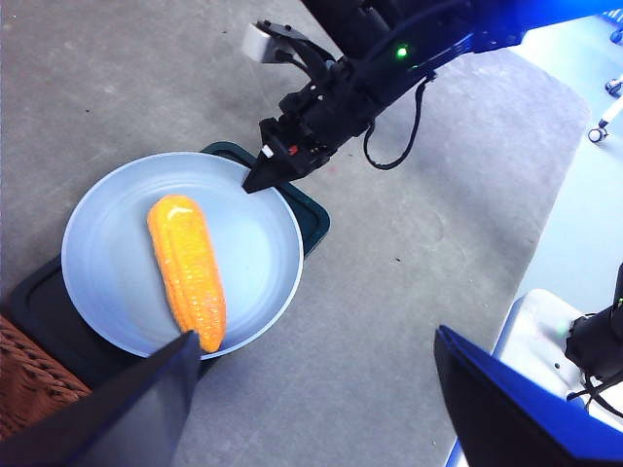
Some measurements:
Q: Give the straight-line distance between the corn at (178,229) and the tool tip.
A: 30.2 centimeters
Q: Does reaching the plate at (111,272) mean moving the hand left or right?
A: left
Q: Quick check: fingertips to the plate, along the approach axis, how far?
A: 24.8 centimeters
